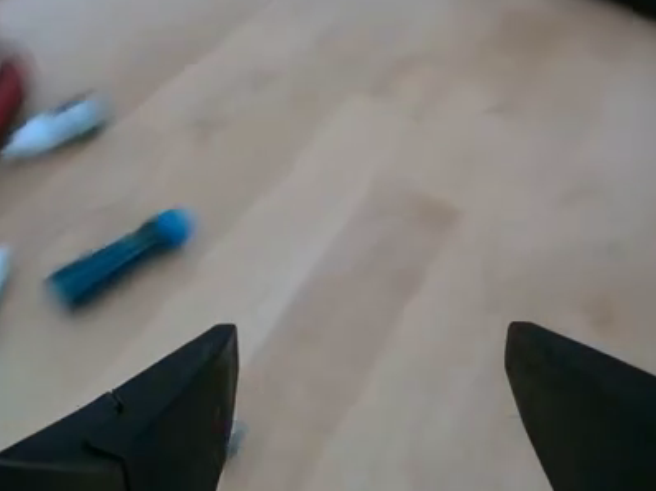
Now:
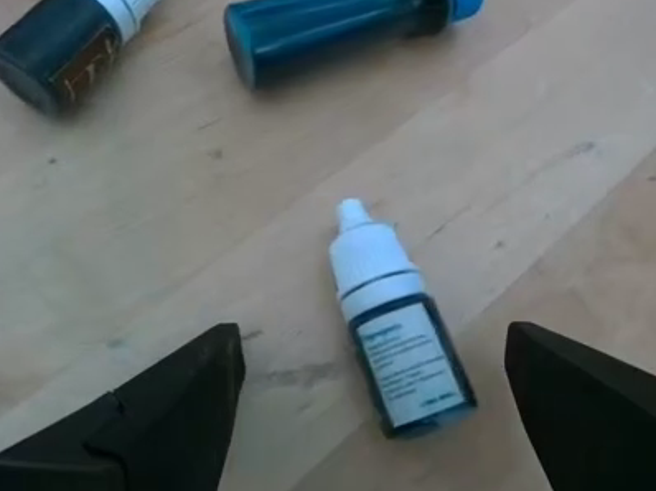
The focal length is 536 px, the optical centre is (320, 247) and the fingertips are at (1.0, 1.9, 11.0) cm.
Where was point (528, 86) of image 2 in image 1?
[227, 265]
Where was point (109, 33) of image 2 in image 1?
out of view
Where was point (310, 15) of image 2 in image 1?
[94, 268]
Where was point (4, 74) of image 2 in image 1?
out of view
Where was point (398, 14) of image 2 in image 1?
[143, 250]
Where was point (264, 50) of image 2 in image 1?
[76, 289]
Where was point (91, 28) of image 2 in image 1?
out of view
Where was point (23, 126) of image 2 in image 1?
out of view
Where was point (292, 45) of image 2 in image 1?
[91, 283]
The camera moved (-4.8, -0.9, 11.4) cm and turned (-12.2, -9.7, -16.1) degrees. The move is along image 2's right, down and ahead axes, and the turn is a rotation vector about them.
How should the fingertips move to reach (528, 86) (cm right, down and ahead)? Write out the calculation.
Match in image 1: (227, 265)
Lens distortion: small
Without the rotation = (227, 265) rotated by (12.2, 9.7, 16.1) degrees = (332, 138)
Disparity in x = 332 - 528 = -196 px
Pixels from centre = 332 - 320 = 12 px
Depth = (focal length · move right - pixels from centre · move ahead) / disparity = (536 · (-4.8) - 12 · 11.4) / (-196) = (-2572.8 - 136.8) / (-196) = -2709.6 / (-196) = 13.8 cm
Right of the camera = (x - centre x) · depth / focal length = (528 - 320) · 13.8 / 536 = 5.4 cm
Down from the camera = (y - centre y) · depth / focal length = (86 - 247) · 13.8 / 536 = -4.1 cm
From the fingertips = (right, down, depth) - fingertips = (5.4, -4.1, 13.8) - (1.0, 1.9, 11.0) = (4.4, -6.0, 2.8) cm
Between the fingers? no
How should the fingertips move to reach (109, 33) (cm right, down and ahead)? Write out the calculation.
Match in image 1: out of view, so can't triangulate
Depth by eye ≈ 12.0 cm
Right of the camera = (x - centre x) · depth / focal length = (109 - 320) · 12.0 / 536 = -4.7 cm
Down from the camera = (y - centre y) · depth / focal length = (33 - 247) · 12.0 / 536 = -4.8 cm
From the fingertips = (right, down, depth) - fingertips = (-4.7, -4.8, 12.0) - (1.0, 1.9, 11.0) = (-5.7, -6.7, 1.0) cm
Between the fingers? no
